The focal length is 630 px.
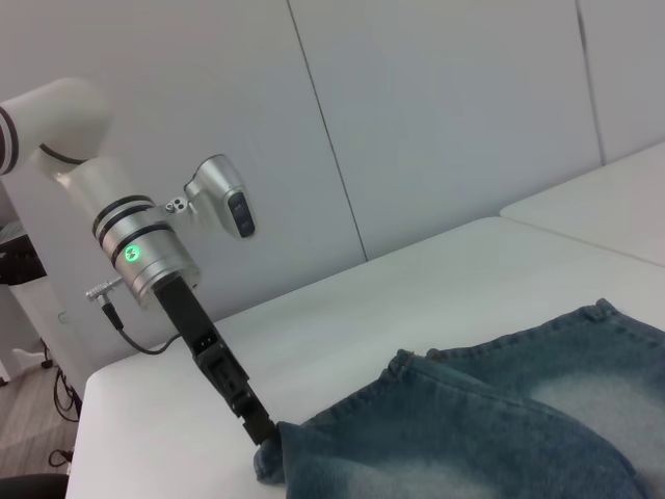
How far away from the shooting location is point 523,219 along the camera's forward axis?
0.844m

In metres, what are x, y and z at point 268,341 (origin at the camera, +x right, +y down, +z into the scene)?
(-0.082, 0.105, 0.731)

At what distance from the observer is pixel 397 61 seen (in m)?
0.827

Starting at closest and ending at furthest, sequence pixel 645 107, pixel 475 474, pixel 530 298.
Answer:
pixel 475 474
pixel 530 298
pixel 645 107

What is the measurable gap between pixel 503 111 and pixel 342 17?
0.861 ft

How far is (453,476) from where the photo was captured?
42.5 cm

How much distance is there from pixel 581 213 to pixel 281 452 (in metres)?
0.511

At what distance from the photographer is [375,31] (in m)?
0.809

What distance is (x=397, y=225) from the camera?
0.894 metres

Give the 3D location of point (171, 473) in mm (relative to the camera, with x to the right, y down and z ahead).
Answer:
(-141, 188, 536)

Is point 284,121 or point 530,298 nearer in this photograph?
point 530,298

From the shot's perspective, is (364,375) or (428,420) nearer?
(428,420)

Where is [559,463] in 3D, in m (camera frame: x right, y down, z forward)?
(0.134, 0.129, 0.387)

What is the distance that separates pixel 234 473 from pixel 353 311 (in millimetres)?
271

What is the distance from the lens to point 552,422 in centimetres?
40.6

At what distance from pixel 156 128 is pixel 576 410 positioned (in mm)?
570

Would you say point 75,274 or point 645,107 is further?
point 645,107

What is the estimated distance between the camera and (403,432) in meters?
0.485

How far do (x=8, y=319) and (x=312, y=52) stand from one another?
104.55 inches

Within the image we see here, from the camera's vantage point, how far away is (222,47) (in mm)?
767

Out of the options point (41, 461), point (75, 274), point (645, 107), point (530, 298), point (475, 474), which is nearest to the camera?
point (475, 474)

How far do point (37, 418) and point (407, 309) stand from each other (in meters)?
2.207

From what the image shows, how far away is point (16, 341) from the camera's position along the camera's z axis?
9.717 feet
